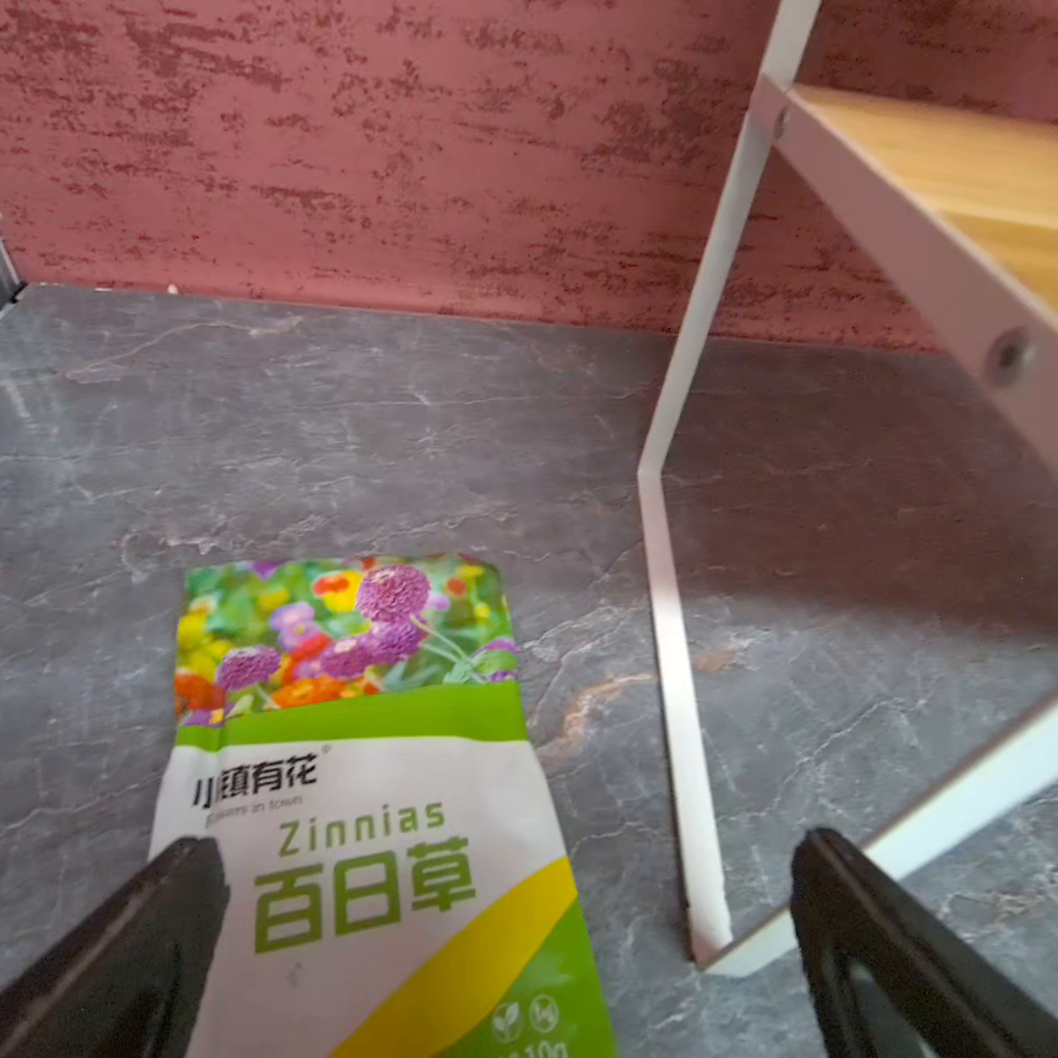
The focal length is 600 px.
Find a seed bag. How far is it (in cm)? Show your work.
Pixel: (354, 769)
Opposite edges: (155, 819), (552, 805)
Apparent span = √((552 - 155)² + (819 - 805)²) = 397 px
Real span ≈ 11.5 cm
Distance = focal length × real span / apparent span = 600 × 11.5 / 397 = 17.4 cm
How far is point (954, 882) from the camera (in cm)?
18.8
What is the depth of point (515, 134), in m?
0.366
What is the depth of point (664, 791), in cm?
19.8
